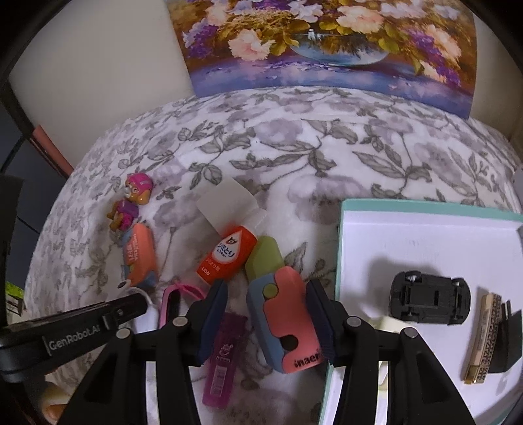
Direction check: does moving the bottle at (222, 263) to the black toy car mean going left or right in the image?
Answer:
Right.
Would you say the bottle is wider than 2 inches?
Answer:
No.
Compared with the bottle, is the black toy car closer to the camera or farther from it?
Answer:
Closer.
